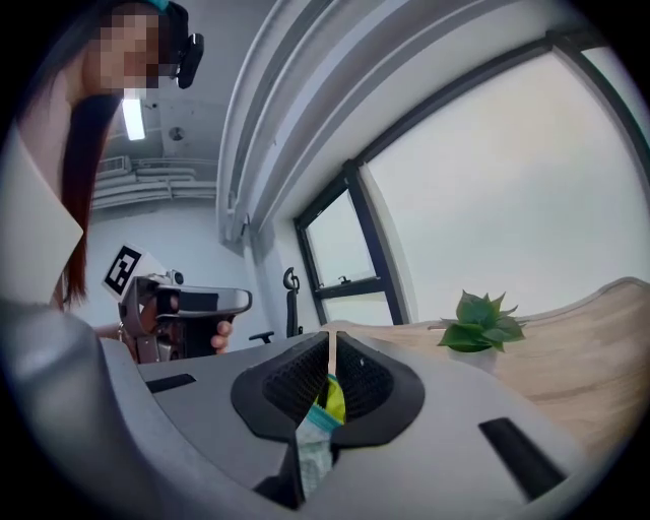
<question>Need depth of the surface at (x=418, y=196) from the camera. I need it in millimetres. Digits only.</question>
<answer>771</answer>
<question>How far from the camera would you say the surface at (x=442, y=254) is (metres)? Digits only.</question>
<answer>0.723</answer>
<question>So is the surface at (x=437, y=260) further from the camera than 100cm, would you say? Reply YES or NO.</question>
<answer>NO</answer>
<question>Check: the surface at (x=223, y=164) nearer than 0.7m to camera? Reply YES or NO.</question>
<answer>NO</answer>
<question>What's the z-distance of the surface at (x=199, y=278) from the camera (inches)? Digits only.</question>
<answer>70.9</answer>
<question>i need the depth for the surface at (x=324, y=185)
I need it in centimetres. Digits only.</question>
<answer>126.2</answer>
